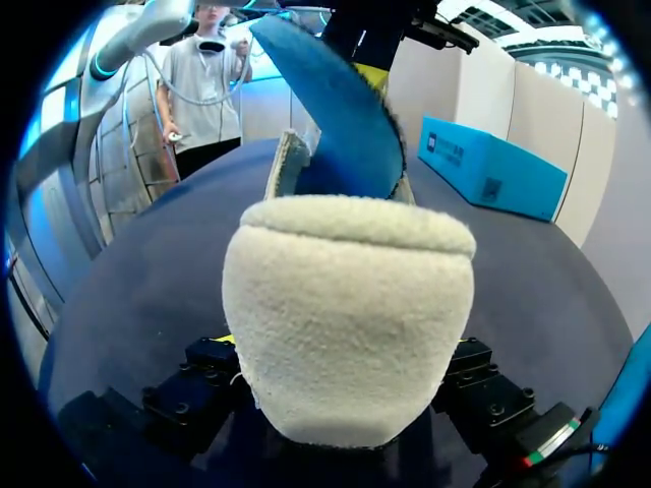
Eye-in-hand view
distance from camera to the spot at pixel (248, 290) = 50 millimetres
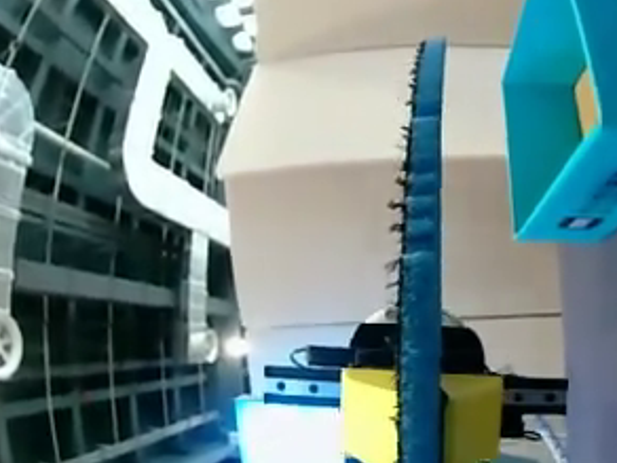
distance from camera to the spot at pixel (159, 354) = 6081 millimetres
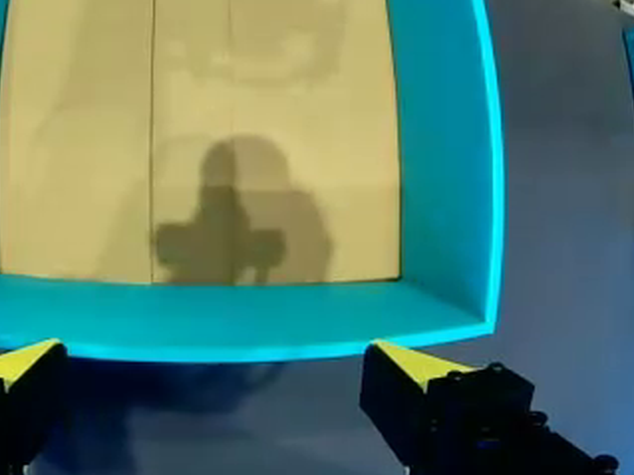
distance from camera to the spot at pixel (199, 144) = 319 millimetres
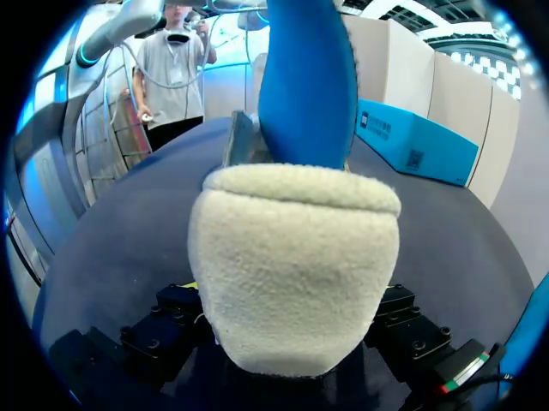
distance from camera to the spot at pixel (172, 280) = 130 millimetres
